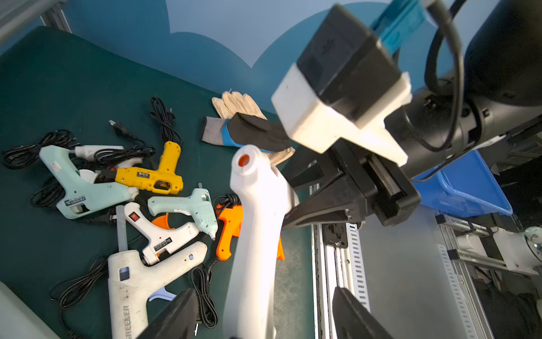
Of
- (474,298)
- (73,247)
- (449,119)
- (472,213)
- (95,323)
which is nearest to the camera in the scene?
(449,119)

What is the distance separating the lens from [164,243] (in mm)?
328

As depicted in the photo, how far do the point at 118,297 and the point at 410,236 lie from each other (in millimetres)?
735

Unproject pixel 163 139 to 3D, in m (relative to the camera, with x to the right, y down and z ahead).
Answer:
(-0.232, -0.090, 0.422)

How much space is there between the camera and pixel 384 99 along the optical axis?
0.08m

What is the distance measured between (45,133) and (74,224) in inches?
7.02

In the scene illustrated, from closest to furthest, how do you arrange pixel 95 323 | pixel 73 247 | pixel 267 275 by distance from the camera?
pixel 267 275 → pixel 95 323 → pixel 73 247

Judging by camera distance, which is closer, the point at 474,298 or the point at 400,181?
the point at 400,181

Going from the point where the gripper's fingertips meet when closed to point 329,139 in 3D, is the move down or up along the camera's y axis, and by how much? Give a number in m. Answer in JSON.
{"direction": "up", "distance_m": 0.071}

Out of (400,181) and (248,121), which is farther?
(248,121)

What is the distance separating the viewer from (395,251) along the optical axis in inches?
21.47

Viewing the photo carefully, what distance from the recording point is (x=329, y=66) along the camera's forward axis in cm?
8.1

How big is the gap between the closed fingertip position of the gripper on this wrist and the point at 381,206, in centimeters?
10.4

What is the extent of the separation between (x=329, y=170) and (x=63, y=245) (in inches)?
15.96

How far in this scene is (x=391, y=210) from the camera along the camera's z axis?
137 mm

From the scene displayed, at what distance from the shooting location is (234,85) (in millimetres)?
569

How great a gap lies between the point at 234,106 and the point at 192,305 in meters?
0.51

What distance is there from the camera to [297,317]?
0.38 metres

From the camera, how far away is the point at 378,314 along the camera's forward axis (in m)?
0.45

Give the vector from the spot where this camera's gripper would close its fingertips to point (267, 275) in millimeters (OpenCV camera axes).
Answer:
(0, 3, 22)

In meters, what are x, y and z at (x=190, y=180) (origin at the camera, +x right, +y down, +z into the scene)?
(-0.167, -0.004, 0.411)

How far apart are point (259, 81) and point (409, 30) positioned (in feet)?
1.74

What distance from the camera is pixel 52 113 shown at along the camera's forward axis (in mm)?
362

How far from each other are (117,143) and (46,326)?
0.945 feet

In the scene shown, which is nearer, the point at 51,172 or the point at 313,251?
the point at 51,172

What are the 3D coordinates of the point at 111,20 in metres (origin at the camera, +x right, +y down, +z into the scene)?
(-0.366, -0.357, 0.446)

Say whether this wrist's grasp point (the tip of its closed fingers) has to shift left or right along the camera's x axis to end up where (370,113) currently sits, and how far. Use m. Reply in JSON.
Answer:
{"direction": "right", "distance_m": 0.047}
